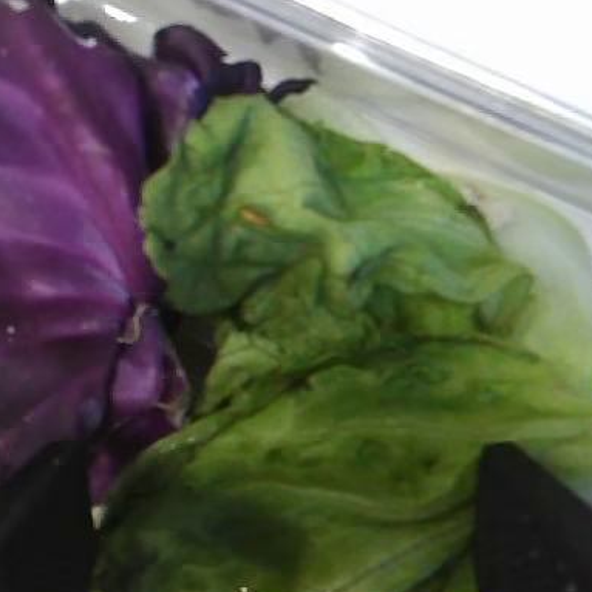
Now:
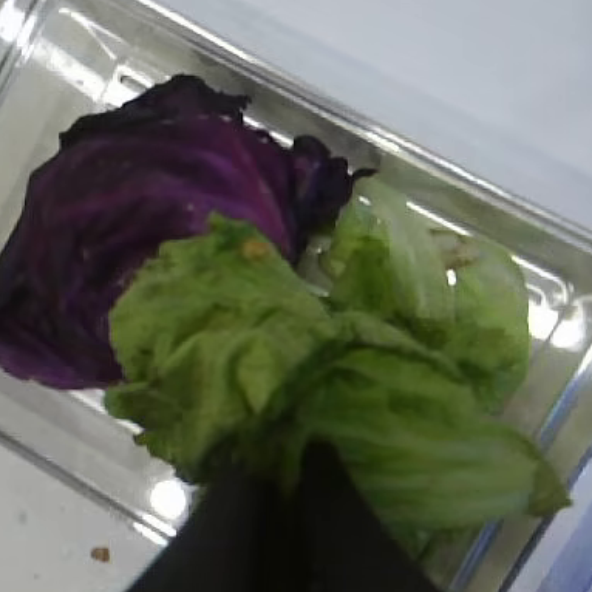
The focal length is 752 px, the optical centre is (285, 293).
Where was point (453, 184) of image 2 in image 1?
[456, 92]
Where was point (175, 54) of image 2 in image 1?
out of view
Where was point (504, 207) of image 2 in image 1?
[549, 127]
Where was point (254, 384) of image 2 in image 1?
moved
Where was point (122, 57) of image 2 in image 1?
out of view
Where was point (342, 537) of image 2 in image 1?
on the gripper
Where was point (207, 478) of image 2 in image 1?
on the gripper
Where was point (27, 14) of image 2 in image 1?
out of view
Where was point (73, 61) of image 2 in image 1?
out of view
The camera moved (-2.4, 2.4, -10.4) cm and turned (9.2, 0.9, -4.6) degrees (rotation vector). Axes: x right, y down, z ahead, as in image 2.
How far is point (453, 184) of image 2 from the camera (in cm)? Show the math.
Same point in image 1: (456, 92)
Lens distortion: small
Corrected for the turn = (456, 92) rotated by (-9.2, -0.9, 4.6) degrees = (449, 231)
Disparity in y = 231 - 184 = 47 px
Pixels from centre = 231 - 293 = -62 px
Depth = (focal length × move down - pixels from centre × move ahead) / disparity = (752 × 2.4 - (-62) × (-10.4)) / 47 = (1804.8 - 644.8) / 47 = 1160 / 47 = 24.7 cm
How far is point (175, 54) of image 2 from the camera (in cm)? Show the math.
Same point in image 1: out of view, so can't triangulate
Estimated depth ≈ 26.9 cm
